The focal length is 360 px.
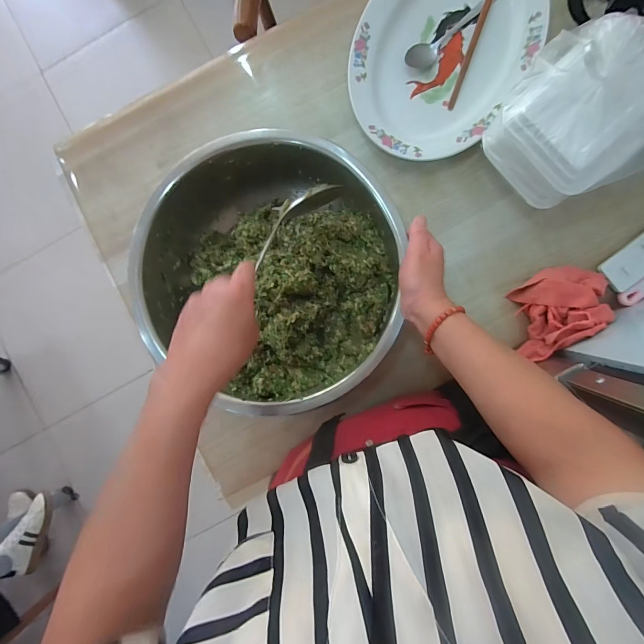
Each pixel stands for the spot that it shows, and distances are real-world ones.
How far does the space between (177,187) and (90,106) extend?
57.71 inches

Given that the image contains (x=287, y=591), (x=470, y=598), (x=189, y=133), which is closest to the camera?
(x=470, y=598)

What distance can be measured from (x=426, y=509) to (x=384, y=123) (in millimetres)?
493

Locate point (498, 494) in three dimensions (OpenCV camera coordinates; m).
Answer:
(0.107, 0.103, 0.217)

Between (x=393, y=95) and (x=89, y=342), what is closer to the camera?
(x=393, y=95)

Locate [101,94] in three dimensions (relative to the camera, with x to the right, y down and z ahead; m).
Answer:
(-0.888, -0.938, 1.503)

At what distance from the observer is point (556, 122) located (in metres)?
0.37

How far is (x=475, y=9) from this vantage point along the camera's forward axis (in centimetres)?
48.9

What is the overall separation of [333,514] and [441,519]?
74 millimetres

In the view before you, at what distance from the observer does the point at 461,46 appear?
19.59 inches

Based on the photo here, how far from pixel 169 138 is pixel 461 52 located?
0.47 m

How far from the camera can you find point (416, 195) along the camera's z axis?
1.760 feet

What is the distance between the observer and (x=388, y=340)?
0.44 metres

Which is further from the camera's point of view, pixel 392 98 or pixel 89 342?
pixel 89 342

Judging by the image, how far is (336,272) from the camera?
1.505ft

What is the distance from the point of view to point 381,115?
0.51 m

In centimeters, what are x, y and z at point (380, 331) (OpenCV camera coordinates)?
(7.8, 0.9, 45.9)

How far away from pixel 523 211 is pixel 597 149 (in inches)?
5.46

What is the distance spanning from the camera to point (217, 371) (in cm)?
30.9

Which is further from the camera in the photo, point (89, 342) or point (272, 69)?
point (89, 342)

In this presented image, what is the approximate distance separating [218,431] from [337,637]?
0.42 meters

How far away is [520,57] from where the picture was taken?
46.8 cm

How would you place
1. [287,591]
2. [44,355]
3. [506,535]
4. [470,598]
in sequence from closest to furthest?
[470,598]
[506,535]
[287,591]
[44,355]
